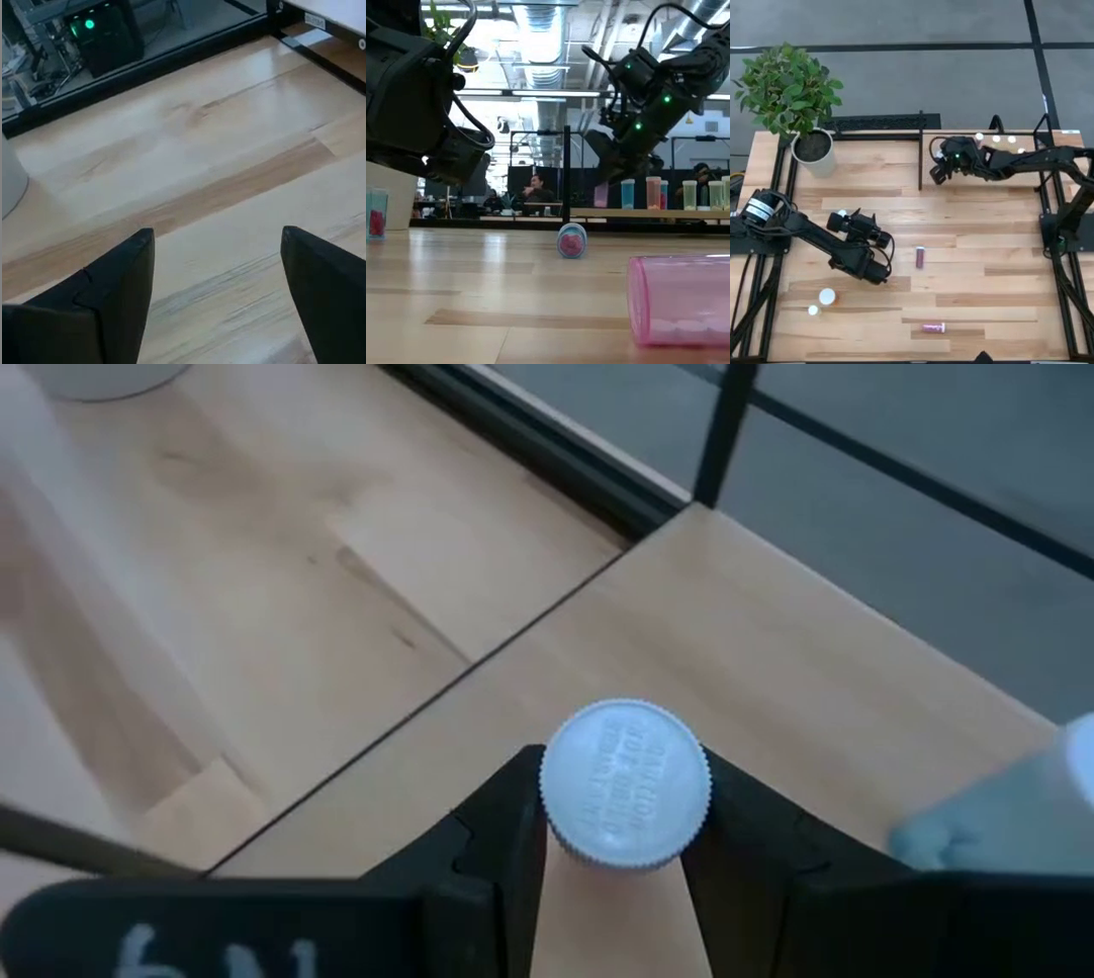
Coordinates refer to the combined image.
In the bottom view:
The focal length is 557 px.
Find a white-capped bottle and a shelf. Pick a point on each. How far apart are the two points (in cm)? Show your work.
White-capped bottle: at (623, 783), depth ≈ 8.4 cm
Shelf: at (821, 687), depth ≈ 16.7 cm
Difference in the image plane ≈ 7.1 cm
Depth difference = 16.7 − 8.4 = 8.3 cm
Distance = √(difference in the image plane² + depth difference²) = √(7.1² + 8.3²) = 10.9 cm
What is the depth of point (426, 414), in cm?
30.7
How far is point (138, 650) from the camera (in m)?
0.230
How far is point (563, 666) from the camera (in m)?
0.172
